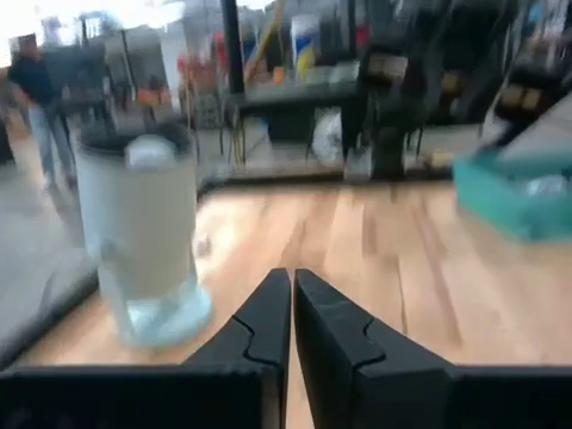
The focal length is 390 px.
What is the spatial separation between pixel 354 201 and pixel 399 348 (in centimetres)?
46.5

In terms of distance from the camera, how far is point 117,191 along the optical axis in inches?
11.86

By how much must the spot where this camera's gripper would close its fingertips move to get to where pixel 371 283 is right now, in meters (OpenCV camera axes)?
(0.077, 0.044, 0.256)

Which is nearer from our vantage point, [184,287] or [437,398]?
[437,398]

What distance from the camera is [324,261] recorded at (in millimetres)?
403

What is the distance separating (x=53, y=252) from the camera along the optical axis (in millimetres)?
2124

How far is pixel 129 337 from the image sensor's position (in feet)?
1.079

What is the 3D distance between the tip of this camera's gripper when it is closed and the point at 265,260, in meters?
0.309

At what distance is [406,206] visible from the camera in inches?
19.46

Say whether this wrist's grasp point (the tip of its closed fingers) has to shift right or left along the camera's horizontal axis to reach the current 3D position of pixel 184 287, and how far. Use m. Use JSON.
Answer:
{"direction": "left", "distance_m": 0.100}

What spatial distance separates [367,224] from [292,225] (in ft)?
0.294

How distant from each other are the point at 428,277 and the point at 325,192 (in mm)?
229

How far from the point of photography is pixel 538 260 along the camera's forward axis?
371mm

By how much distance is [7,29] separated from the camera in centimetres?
310.6

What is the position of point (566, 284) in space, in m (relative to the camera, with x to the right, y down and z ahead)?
(0.234, 0.058, 0.338)

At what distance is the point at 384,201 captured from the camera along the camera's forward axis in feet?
1.681

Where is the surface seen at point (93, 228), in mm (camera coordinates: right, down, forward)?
(-165, 12, 318)

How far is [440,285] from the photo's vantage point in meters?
0.353

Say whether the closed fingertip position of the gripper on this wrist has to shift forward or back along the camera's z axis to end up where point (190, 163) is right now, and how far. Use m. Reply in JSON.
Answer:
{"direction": "forward", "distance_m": 0.227}

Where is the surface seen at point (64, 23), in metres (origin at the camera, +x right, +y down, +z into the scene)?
(-1.806, -1.564, 3.007)

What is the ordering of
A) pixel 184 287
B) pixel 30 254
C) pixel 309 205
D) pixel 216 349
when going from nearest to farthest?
pixel 216 349, pixel 184 287, pixel 309 205, pixel 30 254

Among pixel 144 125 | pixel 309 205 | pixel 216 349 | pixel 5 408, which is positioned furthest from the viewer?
pixel 309 205

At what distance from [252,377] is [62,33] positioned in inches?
150.74

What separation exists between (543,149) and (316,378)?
0.636 metres

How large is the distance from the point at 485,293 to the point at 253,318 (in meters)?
0.321

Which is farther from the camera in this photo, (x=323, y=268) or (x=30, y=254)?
(x=30, y=254)

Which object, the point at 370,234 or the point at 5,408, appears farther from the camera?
the point at 370,234
